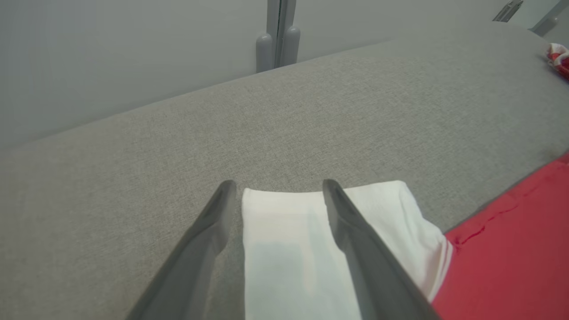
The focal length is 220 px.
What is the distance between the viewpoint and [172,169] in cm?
16.8

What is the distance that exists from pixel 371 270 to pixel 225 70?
0.55 m

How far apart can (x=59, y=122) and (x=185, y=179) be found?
46.1 centimetres

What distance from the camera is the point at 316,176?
6.80 inches

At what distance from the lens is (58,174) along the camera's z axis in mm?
160

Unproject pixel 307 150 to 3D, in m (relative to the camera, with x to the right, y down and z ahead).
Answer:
(0.019, -0.017, 0.185)

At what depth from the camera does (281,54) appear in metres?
0.54

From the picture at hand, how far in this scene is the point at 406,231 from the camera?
0.476ft

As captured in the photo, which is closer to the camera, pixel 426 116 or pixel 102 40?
pixel 426 116

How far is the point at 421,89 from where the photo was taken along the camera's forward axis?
0.24 m

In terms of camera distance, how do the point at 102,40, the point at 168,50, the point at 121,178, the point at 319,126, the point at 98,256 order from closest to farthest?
the point at 98,256 < the point at 121,178 < the point at 319,126 < the point at 102,40 < the point at 168,50

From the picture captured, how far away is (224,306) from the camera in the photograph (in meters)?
0.13

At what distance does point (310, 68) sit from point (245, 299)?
0.24 meters

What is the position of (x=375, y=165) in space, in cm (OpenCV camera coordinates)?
(7.7, -0.5, 18.3)

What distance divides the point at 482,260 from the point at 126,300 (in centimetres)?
23.8

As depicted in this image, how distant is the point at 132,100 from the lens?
0.45 m

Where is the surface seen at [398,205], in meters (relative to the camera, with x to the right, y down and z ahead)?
(0.077, 0.024, 0.146)

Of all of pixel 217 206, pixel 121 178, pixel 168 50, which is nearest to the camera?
pixel 217 206

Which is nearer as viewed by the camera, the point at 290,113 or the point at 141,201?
the point at 141,201

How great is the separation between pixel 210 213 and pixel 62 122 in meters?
0.55

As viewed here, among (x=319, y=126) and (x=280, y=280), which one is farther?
(x=319, y=126)

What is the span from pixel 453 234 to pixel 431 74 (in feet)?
0.68

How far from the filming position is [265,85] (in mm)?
228
